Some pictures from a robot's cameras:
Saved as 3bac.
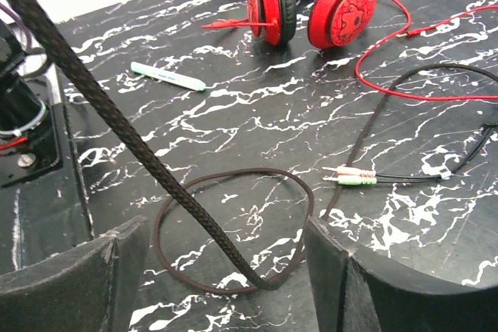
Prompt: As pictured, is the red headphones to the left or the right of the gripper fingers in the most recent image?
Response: right

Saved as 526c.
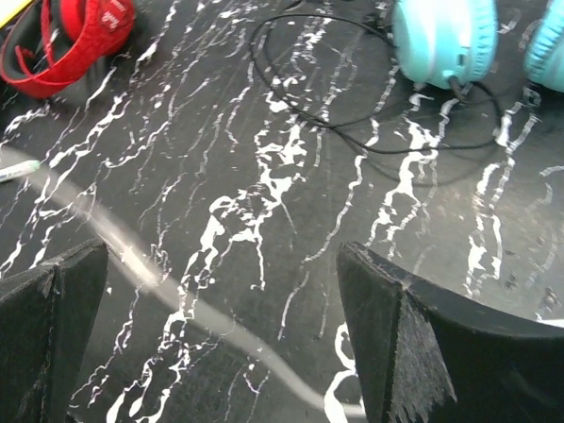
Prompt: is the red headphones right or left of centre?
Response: left

